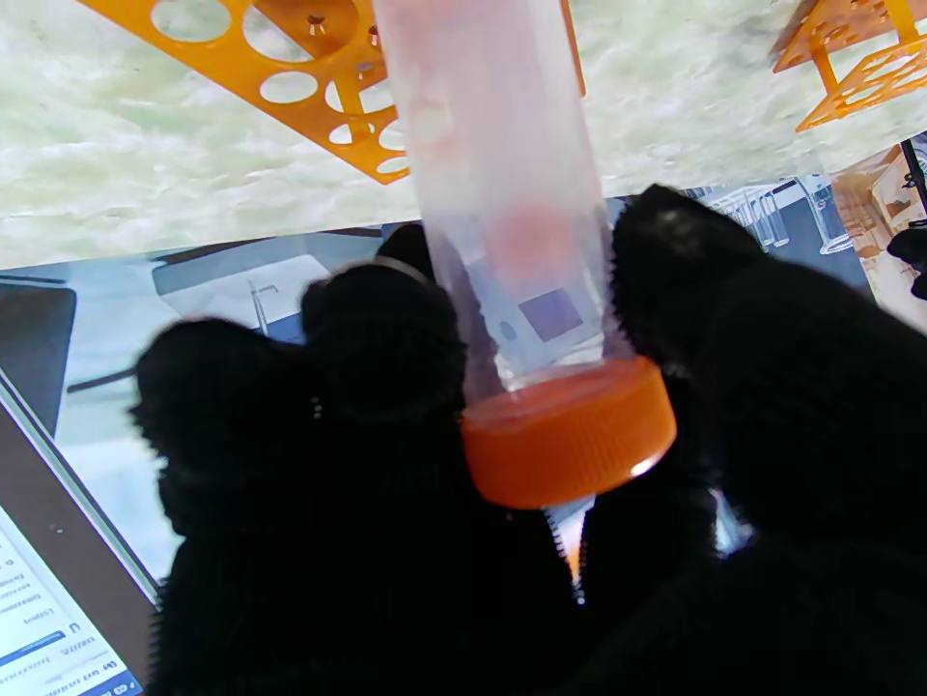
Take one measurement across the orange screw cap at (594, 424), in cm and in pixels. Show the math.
True size ≈ 3.6 cm
Edges: (468, 463), (670, 402)
Size in the image = sqrt((670 - 468)^2 + (463 - 402)^2) = 211 px
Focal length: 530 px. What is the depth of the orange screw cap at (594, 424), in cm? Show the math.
Depth = focal length * true size / size in the image = 530 * 3.6 / 211 = 9.0 cm
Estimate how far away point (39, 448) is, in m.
0.41
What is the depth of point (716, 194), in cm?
108.4
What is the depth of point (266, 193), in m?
0.34
